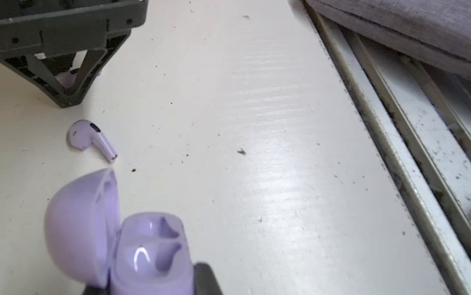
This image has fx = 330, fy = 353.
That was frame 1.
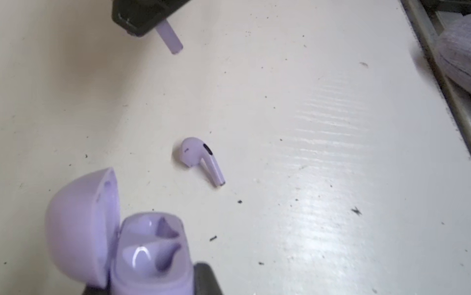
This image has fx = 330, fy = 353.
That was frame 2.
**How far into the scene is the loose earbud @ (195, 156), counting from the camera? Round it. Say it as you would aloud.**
eight inches

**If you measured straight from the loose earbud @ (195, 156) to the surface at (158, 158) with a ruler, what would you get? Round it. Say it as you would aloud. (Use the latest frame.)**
one inch

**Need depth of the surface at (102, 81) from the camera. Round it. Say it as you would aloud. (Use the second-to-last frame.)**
eight inches

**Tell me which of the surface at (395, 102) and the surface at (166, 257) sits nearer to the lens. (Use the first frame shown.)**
the surface at (166, 257)

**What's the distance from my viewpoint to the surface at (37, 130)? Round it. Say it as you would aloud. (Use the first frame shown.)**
seven inches

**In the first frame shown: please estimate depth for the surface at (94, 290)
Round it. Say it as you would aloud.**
three inches

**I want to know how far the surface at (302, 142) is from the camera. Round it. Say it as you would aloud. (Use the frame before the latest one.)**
eight inches

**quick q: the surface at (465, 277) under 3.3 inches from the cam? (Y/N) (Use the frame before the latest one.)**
N

